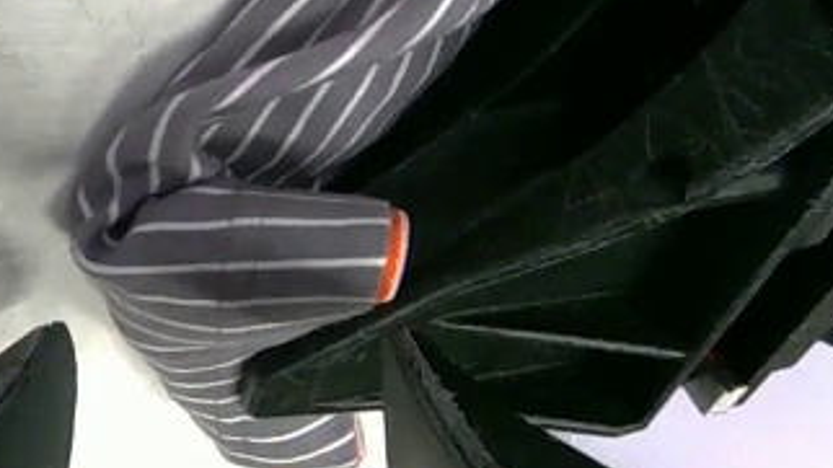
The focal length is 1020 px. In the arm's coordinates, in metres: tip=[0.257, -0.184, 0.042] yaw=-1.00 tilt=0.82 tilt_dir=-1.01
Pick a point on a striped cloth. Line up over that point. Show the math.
Striped cloth: pixel (216, 249)
Going straight down, the gripper lands at: (160, 285)
Gap right in the picture ≈ 0.007 m
Gap up in the picture ≈ 0.006 m
Picture right, in the arm's axes = (cos(yaw), sin(yaw)) = (cos(-1.00), sin(-1.00)) = (0.540, -0.841)
Picture up, in the arm's axes = (-sin(yaw), cos(yaw)) = (0.841, 0.540)
Move = gap right × picture right + gap up × picture up = 0.007 × (0.540, -0.841) + 0.006 × (0.841, 0.540) = (0.009, -0.003) m
Goal = tip + move = (0.257, -0.184) + (0.009, -0.003) = (0.266, -0.187) m
Length of the move = √(0.009² + (-0.003)²) = 0.009 m
Lined up before the move (within 0.02 m)? 0.009 < 0.02, so yes
